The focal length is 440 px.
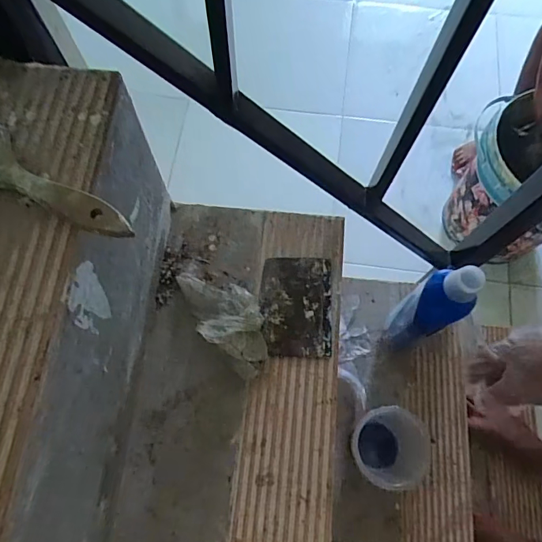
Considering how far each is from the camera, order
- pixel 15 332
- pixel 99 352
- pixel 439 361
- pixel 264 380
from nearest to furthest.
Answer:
pixel 15 332
pixel 99 352
pixel 264 380
pixel 439 361

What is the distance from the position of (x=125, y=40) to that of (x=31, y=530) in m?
0.349

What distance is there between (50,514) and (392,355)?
541mm

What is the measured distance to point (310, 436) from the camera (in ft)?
1.534

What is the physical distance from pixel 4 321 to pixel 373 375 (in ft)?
1.795

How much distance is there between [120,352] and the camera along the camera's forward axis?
1.362 ft

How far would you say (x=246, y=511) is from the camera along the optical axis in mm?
443

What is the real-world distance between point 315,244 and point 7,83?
1.133 feet

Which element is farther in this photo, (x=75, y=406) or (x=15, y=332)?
(x=75, y=406)

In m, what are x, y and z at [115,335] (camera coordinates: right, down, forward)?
(-0.140, 0.058, 0.397)

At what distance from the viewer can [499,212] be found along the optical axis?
0.536 metres

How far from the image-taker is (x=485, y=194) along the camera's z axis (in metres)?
1.018

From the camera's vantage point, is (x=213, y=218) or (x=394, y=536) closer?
(x=213, y=218)

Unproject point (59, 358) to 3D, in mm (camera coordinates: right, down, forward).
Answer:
(-142, 59, 297)

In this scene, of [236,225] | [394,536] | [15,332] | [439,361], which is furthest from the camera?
[439,361]

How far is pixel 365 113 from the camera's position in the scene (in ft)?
4.824

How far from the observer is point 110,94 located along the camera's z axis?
0.354 meters

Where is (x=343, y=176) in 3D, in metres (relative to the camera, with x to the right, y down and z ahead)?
(0.085, -0.110, 0.515)

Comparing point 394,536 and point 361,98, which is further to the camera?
point 361,98

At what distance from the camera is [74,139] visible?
0.336 m

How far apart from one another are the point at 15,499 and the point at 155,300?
0.892 ft

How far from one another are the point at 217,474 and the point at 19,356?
0.256 m

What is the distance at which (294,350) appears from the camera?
1.617 feet
